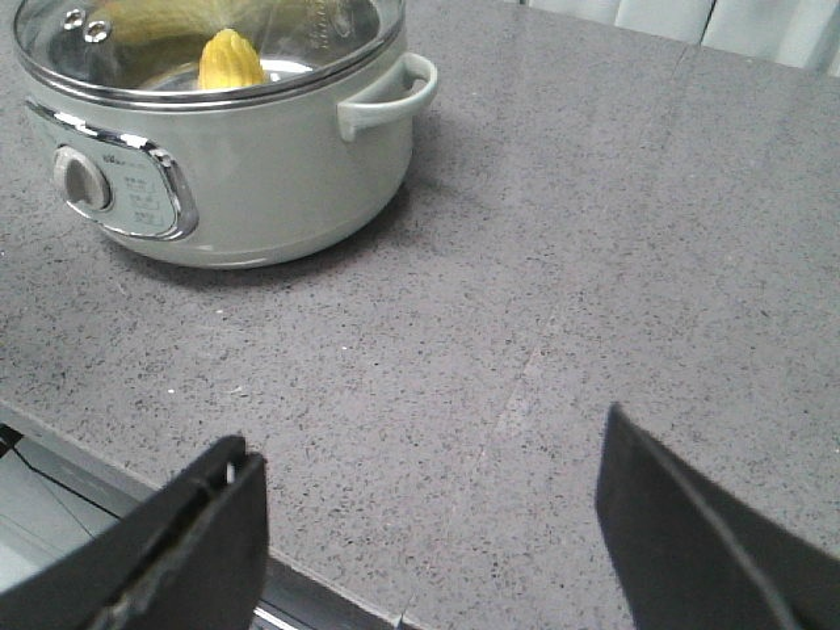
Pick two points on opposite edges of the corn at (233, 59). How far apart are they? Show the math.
Physical size ≈ 4.0 cm
Edges: (201, 59), (259, 59)
Size in pixels = 259 - 201 = 58 px
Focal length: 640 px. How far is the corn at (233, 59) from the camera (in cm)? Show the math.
Depth = focal length * physical size / size in pixels = 640 * 4.0 / 58 = 44.1 cm
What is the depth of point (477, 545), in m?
0.319
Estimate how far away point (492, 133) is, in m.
0.559
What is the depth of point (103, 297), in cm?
42.5
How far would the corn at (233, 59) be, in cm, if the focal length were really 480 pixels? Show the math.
Depth = focal length * physical size / size in pixels = 480 * 4.0 / 58 = 33.1 cm
